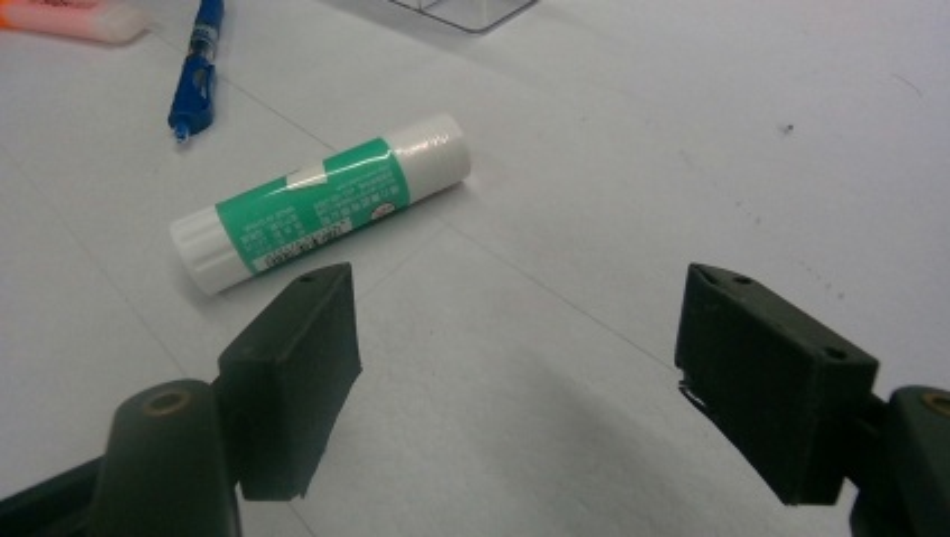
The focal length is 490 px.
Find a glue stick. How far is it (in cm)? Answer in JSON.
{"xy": [278, 220], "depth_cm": 14.9}
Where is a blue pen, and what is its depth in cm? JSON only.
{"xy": [193, 106], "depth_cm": 21.0}
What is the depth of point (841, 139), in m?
0.194
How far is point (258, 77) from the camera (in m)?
0.238
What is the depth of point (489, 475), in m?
0.122
